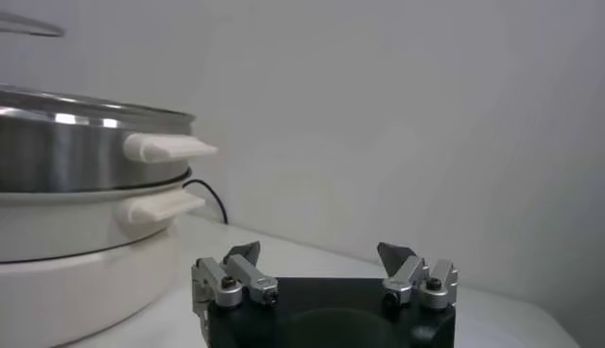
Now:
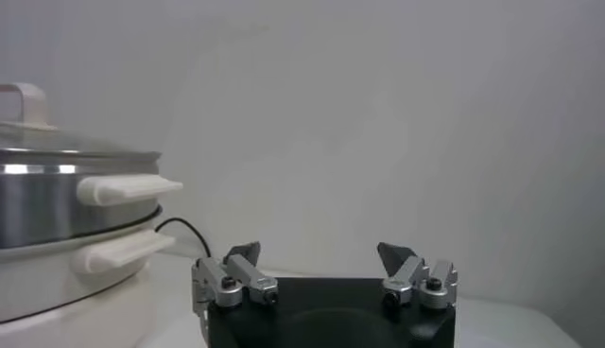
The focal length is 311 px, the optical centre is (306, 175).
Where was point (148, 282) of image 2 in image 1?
[175, 238]
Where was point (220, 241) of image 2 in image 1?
[237, 206]
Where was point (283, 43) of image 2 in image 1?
[319, 14]
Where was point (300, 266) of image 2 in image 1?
[312, 238]
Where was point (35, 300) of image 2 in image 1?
[81, 242]
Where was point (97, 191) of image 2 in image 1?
[143, 148]
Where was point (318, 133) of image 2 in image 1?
[344, 110]
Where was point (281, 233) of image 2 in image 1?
[297, 204]
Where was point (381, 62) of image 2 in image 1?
[418, 44]
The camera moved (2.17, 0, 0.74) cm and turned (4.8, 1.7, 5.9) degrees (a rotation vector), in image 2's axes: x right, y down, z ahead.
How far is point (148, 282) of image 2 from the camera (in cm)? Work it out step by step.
Same point in image 1: (175, 238)
Lens distortion: small
With the camera's turn undone = (175, 238) rotated by (-4.8, -1.7, -5.9) degrees = (170, 281)
Shift in x = 170 - 148 = 22 px
Pixels from centre = 170 - 306 = -136 px
Depth = (focal length * move right - pixels from centre * move ahead) / shift = (311 * 2.17 - (-136) * 0.74) / 22 = (674.87 - (-100.64)) / 22 = 775.51 / 22 = 35.3 cm
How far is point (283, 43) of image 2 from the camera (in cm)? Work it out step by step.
Same point in image 1: (319, 14)
Lens distortion: small
With the camera's turn undone = (319, 14) rotated by (-4.8, -1.7, -5.9) degrees = (295, 46)
Shift in x = 295 - 283 = 12 px
Pixels from centre = 295 - 306 = -11 px
Depth = (focal length * move right - pixels from centre * move ahead) / shift = (311 * 2.17 - (-11) * 0.74) / 12 = (674.87 - (-8.14)) / 12 = 683.01 / 12 = 56.9 cm
